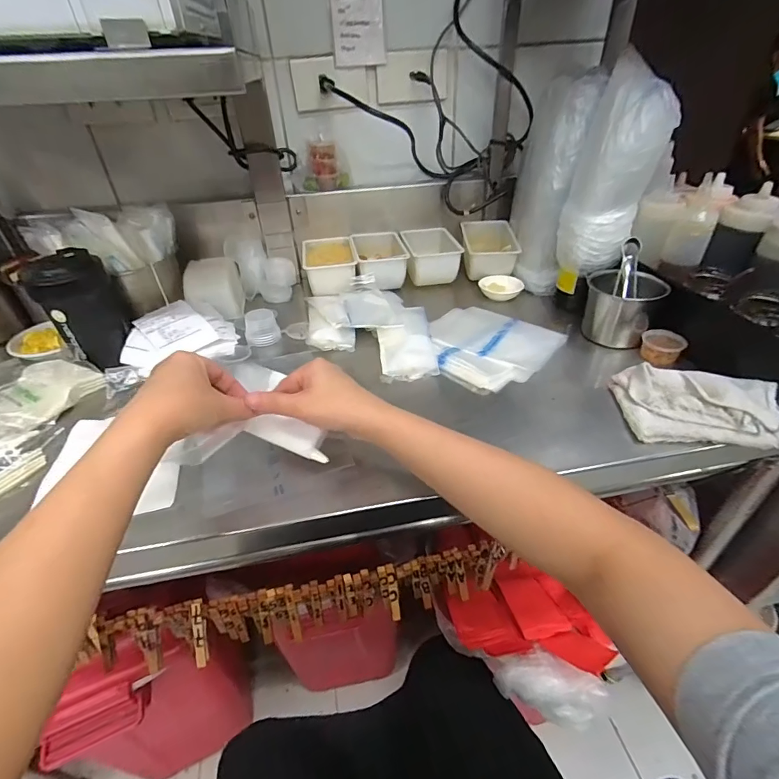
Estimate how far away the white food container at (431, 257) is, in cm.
77.4
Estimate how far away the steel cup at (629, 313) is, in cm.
59.3
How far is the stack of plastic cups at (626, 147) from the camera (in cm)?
55.1
